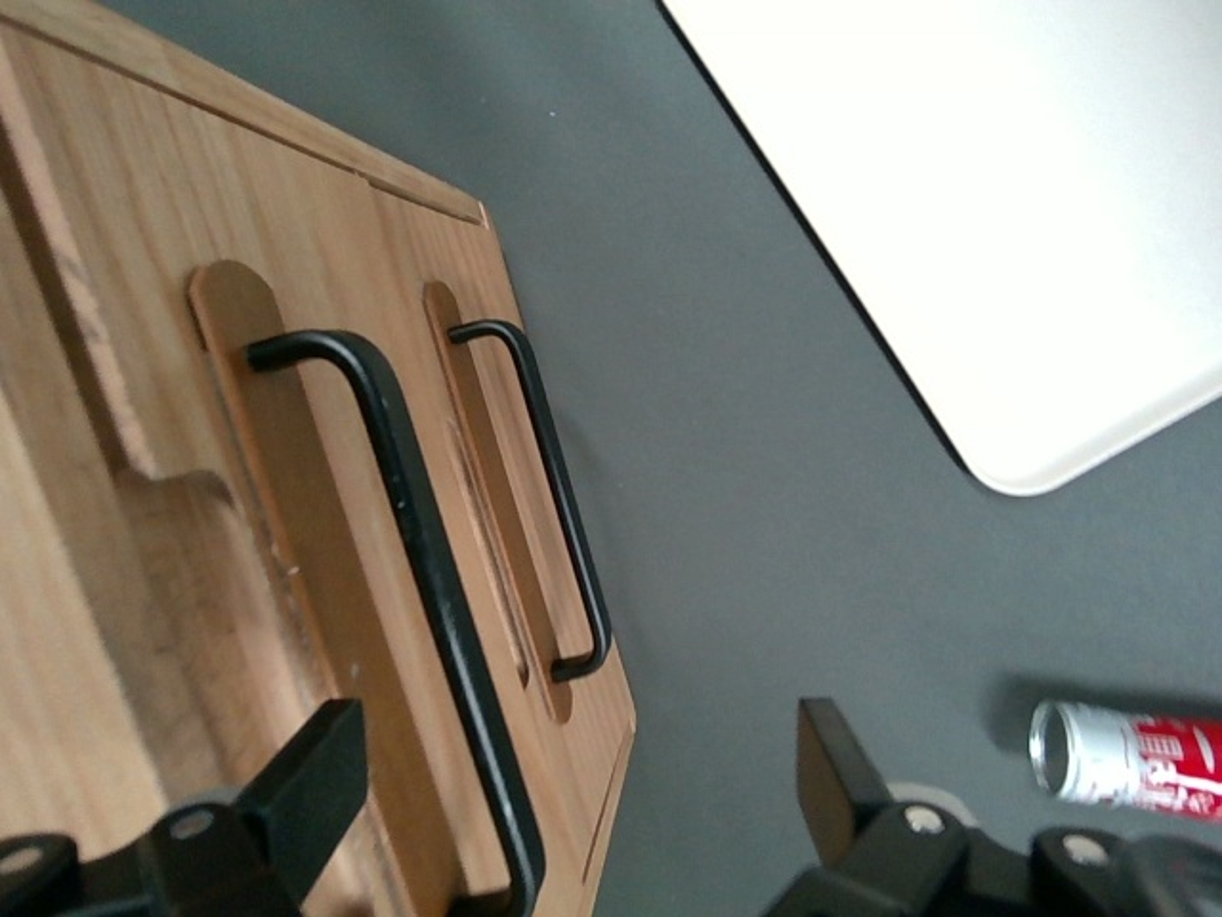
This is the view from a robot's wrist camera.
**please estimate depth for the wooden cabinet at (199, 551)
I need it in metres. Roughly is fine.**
0.15 meters.

